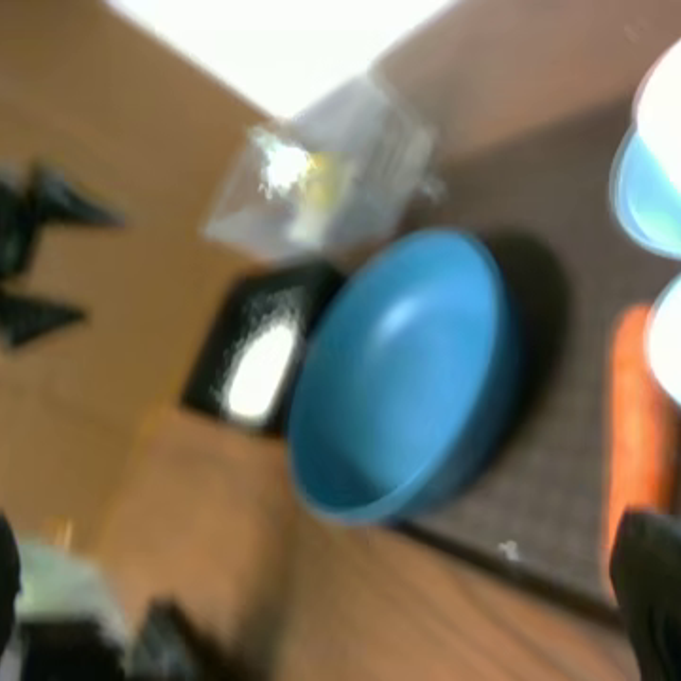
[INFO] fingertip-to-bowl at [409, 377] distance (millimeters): 360
